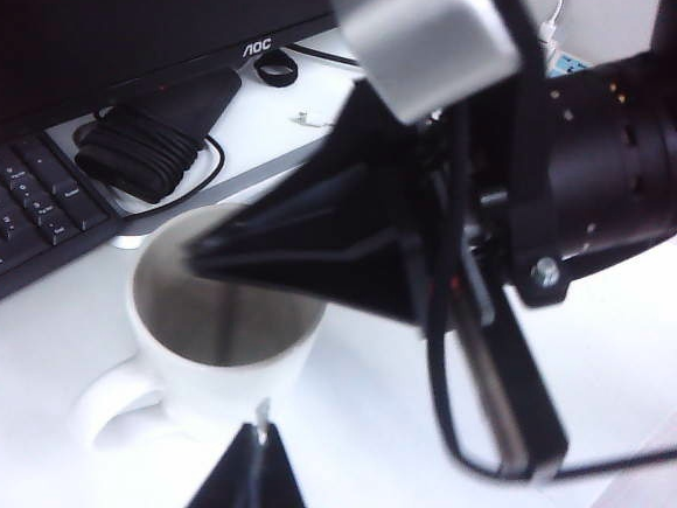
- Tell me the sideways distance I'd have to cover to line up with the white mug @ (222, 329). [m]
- 0.040 metres to the left or so.
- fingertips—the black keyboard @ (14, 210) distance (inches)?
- Something like 12.2 inches.
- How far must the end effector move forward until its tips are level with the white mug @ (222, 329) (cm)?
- Approximately 15.5 centimetres.
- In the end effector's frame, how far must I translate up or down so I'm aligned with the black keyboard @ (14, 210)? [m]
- Move 0.076 metres down.
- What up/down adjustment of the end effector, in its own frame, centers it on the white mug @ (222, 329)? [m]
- Go 0.103 metres down.
